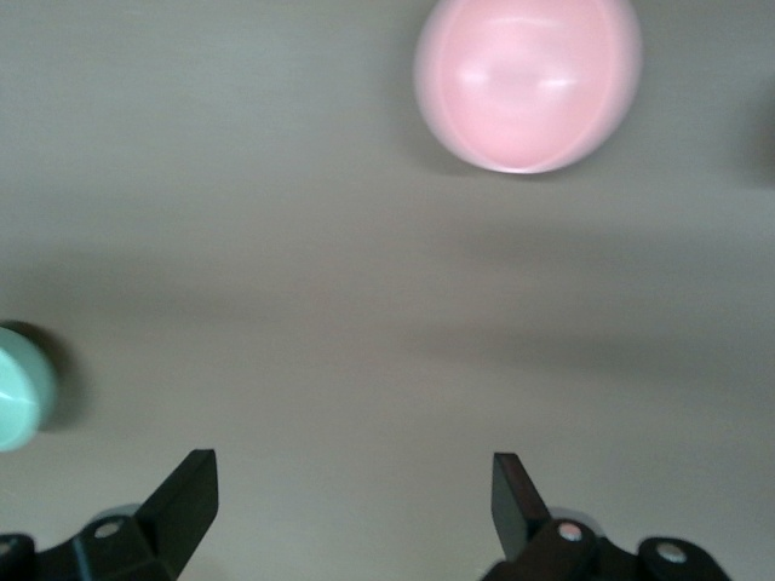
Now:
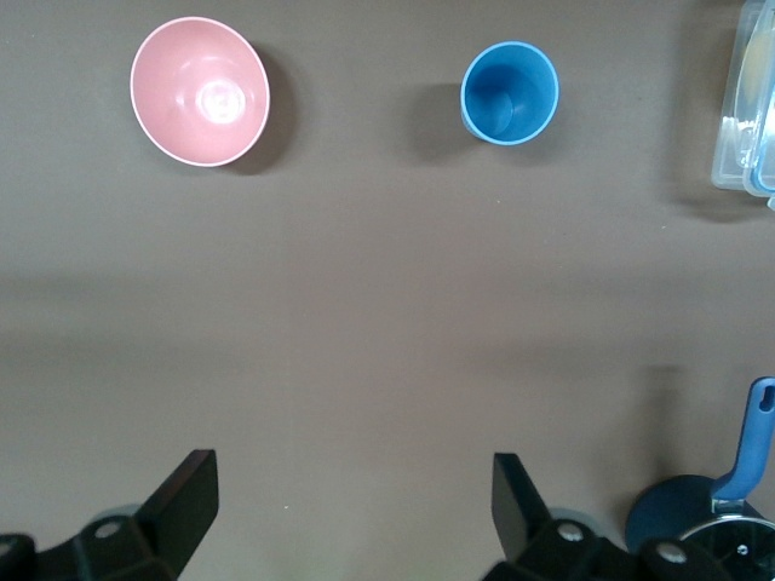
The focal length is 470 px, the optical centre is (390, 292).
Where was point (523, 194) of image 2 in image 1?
out of view
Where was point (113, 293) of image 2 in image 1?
[326, 310]
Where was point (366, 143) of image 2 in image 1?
[703, 149]
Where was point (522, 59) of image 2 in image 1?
out of view
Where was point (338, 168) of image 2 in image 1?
[655, 180]
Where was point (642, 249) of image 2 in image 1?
out of view
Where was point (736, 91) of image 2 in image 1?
out of view
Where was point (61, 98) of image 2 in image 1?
[300, 60]
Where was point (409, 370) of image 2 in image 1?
[684, 439]
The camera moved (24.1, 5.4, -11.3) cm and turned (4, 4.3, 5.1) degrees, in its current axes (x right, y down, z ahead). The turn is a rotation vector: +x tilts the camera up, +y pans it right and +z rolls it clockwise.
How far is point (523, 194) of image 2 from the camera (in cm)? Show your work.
Same point in image 1: out of view, so can't triangulate
Estimated depth ≈ 52.3 cm
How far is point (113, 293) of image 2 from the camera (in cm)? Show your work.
Same point in image 1: (326, 310)
Lens distortion: small
Without the rotation = (326, 310) rotated by (-4, -4.3, -5.1) degrees = (293, 351)
Shift in x = 293 − 113 = 180 px
Pixels from centre = 293 − 390 = -97 px
Depth = (focal length × move right − pixels from centre × move ahead) ÷ shift = (470 × 24.1 − (-97) × (-11.3)) ÷ 180 = (11327 − 1096.1) ÷ 180 = 10230.9 ÷ 180 = 56.8 cm
